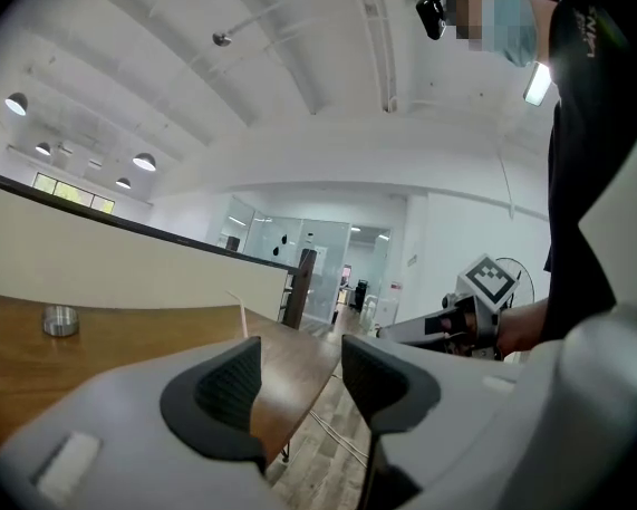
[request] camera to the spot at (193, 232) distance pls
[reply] 3128mm.
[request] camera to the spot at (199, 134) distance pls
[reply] 2954mm.
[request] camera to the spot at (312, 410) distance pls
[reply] 1028mm.
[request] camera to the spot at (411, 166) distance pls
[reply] 1740mm.
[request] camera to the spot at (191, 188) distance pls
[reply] 3177mm.
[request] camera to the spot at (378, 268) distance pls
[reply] 3827mm.
